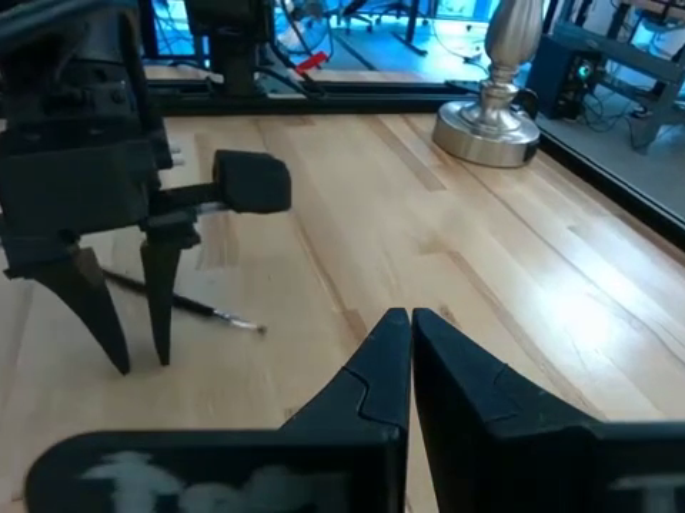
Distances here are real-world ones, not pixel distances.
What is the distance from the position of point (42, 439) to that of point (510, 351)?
26.6 centimetres

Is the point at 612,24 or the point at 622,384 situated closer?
the point at 622,384

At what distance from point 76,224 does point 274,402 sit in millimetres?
135

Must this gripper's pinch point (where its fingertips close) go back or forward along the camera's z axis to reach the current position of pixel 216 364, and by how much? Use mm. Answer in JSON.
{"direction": "forward", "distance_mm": 166}

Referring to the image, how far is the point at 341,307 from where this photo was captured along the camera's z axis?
32.1 cm

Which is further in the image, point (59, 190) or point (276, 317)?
point (276, 317)

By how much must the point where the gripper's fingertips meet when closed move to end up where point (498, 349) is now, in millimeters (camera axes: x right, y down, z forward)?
(86, 45, 193)

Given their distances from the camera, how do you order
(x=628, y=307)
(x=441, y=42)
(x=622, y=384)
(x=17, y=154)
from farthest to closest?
(x=441, y=42) → (x=628, y=307) → (x=622, y=384) → (x=17, y=154)

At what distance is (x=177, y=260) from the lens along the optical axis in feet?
0.810

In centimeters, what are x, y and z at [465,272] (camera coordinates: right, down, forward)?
(9.9, 1.3, 36.5)

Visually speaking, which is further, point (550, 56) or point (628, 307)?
point (550, 56)

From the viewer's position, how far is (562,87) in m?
3.114

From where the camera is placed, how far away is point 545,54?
10.503 feet

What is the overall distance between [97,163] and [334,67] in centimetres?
352.6

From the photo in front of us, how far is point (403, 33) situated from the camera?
4.606m

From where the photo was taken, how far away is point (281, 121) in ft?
1.867

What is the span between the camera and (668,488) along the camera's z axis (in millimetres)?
34

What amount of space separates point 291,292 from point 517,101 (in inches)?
19.91

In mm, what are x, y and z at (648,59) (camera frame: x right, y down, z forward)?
(1972, -1273, 2814)

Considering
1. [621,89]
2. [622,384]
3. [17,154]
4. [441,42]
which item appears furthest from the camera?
[441,42]

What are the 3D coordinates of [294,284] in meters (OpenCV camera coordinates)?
(-0.033, 0.020, 0.336)

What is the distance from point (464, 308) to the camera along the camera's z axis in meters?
0.331

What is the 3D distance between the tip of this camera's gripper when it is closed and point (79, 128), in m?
0.170

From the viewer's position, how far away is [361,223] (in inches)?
16.02

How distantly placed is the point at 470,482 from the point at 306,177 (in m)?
0.416

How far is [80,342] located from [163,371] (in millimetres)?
54

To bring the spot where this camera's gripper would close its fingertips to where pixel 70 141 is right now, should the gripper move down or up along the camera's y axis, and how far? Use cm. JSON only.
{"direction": "up", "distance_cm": 6.1}
